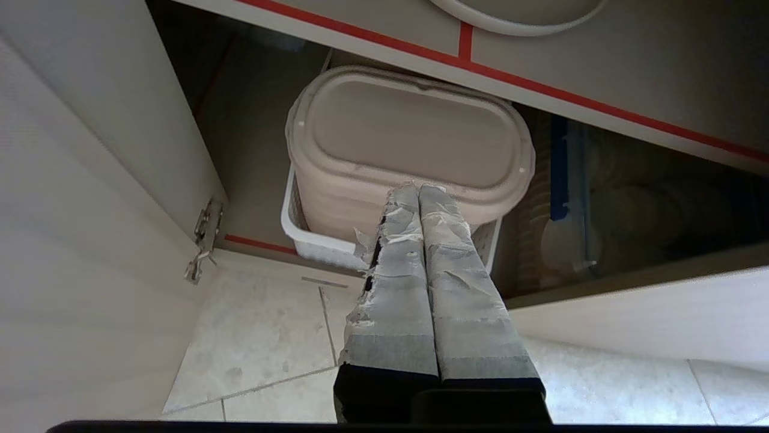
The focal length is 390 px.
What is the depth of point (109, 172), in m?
0.254
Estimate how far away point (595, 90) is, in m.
0.293
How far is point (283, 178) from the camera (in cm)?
63.6
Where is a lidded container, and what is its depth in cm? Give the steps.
Pixel: (408, 125)
Endpoints: (291, 161), (528, 134)
Apparent span = sqrt((528 - 291)^2 + (161 - 134)^2) = 239 px
True span ≈ 22.7 cm
Distance = focal length * true span / apparent span = 390 * 22.7 / 239 = 37.0 cm
